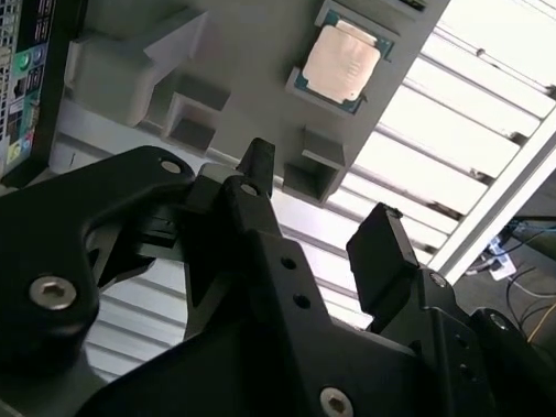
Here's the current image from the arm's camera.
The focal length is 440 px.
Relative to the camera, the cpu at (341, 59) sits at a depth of 29 cm.
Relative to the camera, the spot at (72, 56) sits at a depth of 28 cm.
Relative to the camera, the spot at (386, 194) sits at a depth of 36 cm.
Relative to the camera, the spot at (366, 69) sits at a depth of 29 cm.
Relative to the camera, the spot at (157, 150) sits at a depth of 11 cm.
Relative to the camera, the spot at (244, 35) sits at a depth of 30 cm.
